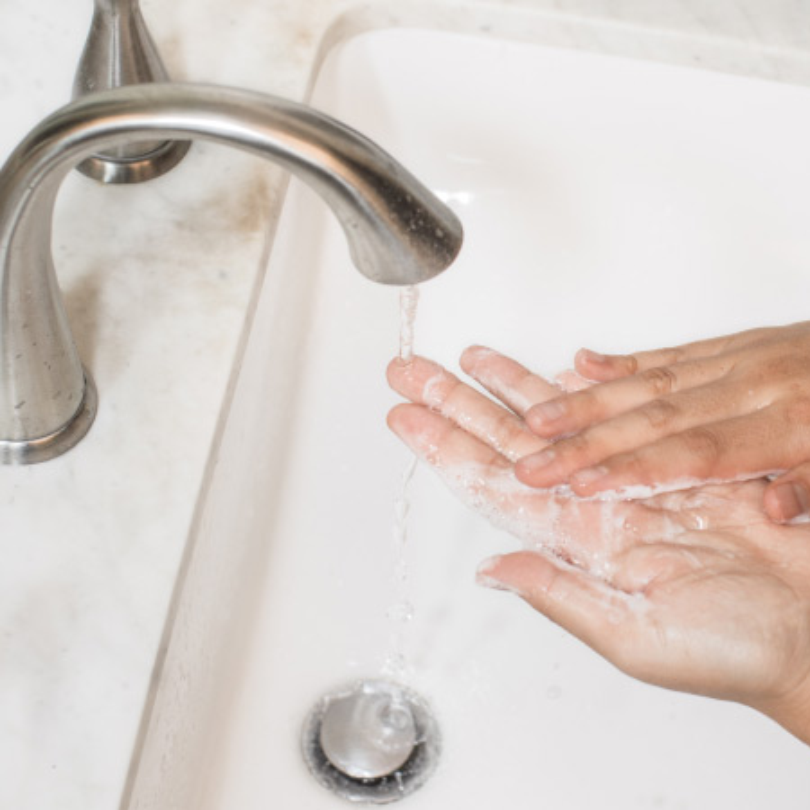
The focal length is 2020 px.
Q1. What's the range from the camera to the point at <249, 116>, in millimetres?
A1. 671

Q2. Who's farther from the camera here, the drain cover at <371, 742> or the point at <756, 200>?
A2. point at <756, 200>

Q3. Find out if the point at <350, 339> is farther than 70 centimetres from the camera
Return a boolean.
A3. True

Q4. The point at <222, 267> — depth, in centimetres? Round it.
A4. 86

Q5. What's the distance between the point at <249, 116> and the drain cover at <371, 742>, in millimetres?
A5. 326

